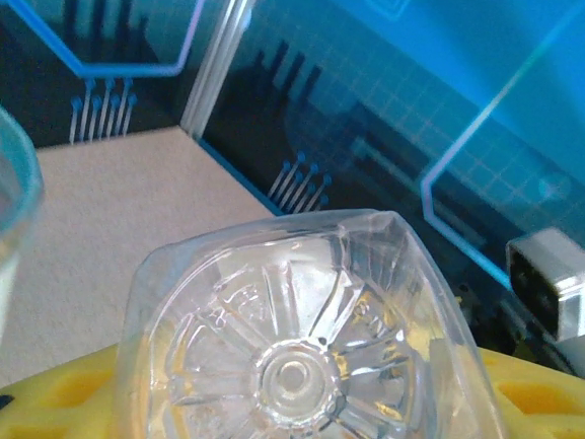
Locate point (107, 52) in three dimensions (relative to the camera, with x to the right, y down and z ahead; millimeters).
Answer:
(-307, -278, 655)

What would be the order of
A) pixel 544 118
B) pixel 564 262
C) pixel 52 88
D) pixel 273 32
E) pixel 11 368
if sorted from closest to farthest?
pixel 564 262
pixel 11 368
pixel 544 118
pixel 52 88
pixel 273 32

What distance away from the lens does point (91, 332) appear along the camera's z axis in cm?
50.8

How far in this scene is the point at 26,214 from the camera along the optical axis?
23.8cm

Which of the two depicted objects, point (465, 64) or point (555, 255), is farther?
point (465, 64)

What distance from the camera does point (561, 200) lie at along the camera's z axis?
590 millimetres

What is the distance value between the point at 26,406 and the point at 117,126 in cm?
81.4

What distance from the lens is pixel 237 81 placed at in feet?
2.779

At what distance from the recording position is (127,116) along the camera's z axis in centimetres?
78.8

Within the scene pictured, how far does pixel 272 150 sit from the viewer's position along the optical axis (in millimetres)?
858

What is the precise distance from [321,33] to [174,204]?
0.414m

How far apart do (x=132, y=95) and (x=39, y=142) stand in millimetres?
183

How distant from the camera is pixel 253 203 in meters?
0.853

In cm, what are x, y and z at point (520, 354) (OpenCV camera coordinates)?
(12.7, 7.5, 21.6)

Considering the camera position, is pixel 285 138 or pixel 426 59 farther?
pixel 285 138

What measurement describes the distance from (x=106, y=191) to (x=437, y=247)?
0.598m

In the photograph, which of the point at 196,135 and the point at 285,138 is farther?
the point at 196,135

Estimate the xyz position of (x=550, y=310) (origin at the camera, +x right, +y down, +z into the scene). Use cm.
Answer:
(12.2, 4.3, 18.2)

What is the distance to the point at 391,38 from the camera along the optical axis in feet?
2.124

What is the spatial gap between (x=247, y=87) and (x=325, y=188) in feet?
0.894

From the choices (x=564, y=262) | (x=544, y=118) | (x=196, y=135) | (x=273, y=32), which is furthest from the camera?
(x=196, y=135)

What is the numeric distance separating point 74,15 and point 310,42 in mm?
386

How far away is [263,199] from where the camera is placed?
0.894 meters
